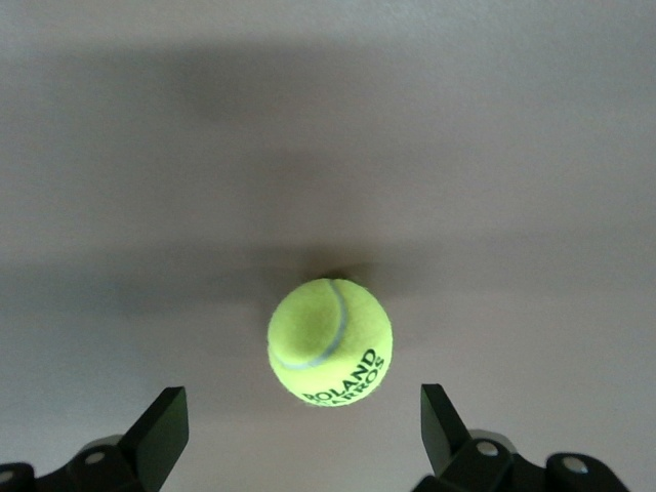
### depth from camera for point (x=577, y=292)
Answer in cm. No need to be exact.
I'd estimate 24 centimetres.

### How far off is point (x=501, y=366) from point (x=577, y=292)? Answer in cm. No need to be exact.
Somewhere around 7 centimetres.

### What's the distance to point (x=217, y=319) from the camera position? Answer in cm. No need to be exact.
About 25 centimetres from the camera.

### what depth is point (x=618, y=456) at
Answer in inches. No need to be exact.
The camera is 12 inches from point (x=618, y=456).

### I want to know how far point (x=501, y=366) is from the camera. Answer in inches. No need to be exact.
Maybe 10 inches.

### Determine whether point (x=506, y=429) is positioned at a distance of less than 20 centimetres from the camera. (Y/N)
N.

